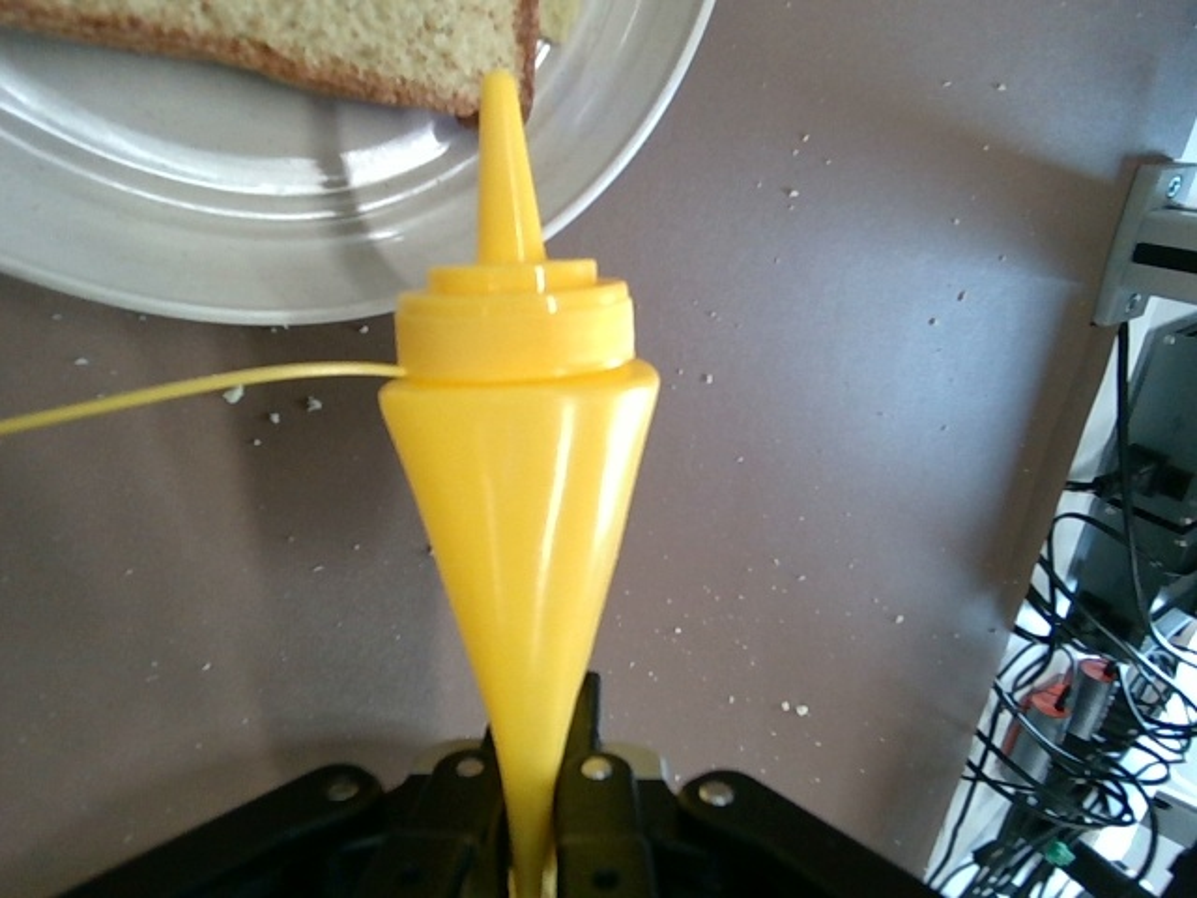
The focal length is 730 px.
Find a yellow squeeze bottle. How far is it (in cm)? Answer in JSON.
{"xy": [517, 416], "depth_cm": 10.3}
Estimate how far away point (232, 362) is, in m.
0.171
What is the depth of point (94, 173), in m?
0.137
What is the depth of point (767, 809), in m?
0.106
